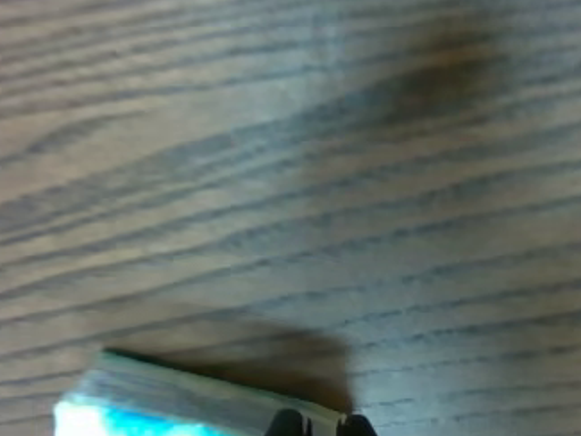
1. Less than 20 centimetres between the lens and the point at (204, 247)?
Yes.
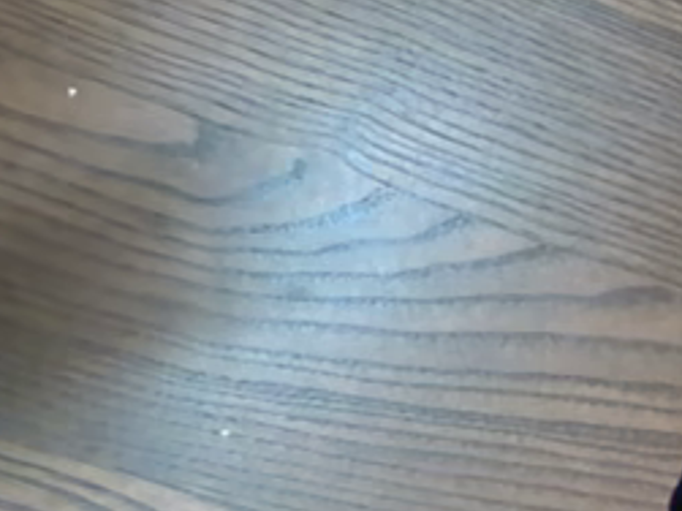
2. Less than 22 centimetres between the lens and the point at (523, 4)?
No.
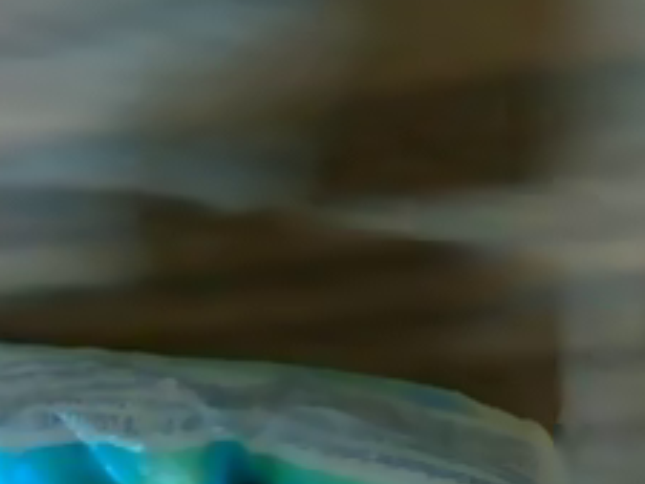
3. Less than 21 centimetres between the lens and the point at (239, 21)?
Yes.
